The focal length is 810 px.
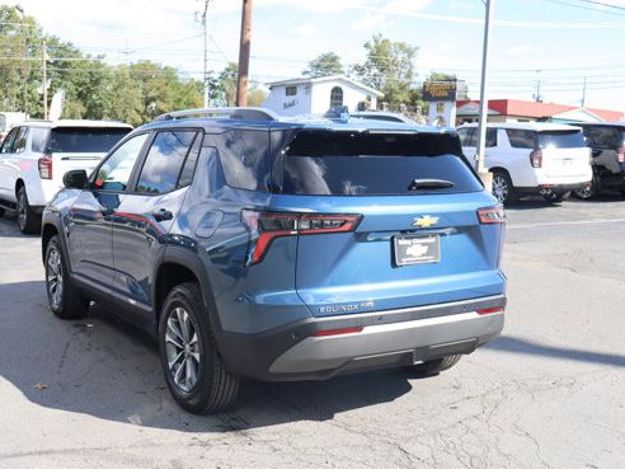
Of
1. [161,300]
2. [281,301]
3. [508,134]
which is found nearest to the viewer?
[281,301]

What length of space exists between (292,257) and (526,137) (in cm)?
1473

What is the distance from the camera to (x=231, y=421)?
4.78 metres

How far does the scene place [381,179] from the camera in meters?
4.55

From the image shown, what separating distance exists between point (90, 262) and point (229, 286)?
239 centimetres

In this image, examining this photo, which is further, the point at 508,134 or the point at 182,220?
the point at 508,134

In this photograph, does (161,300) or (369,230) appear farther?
(161,300)

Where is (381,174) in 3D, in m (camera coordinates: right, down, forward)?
(0.39, -0.33, 4.56)

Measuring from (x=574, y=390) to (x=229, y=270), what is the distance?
266 cm

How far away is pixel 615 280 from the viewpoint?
9681mm

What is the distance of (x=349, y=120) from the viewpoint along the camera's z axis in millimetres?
5021

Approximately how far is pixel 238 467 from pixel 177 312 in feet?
3.83

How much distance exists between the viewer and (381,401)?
523 cm

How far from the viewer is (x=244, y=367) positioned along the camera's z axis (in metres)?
4.38

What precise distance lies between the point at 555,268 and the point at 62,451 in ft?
24.9

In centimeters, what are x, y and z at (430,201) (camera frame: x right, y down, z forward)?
(66, -19, 460)

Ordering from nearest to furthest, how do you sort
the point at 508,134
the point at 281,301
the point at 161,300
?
the point at 281,301
the point at 161,300
the point at 508,134

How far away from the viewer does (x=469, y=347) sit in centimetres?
484

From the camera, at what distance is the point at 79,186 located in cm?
663

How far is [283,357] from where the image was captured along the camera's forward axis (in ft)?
13.9

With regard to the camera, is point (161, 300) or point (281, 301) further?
point (161, 300)

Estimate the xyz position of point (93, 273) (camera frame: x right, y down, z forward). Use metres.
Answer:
(-1.73, 0.31, 6.33)

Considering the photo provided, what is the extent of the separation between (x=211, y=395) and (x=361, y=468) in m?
1.01
